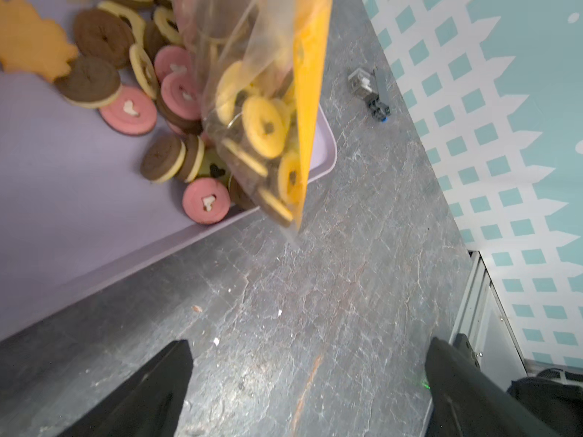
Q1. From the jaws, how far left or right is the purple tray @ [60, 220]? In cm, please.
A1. 13.0 left

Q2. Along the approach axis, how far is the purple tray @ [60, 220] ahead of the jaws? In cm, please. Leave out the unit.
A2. 5.3

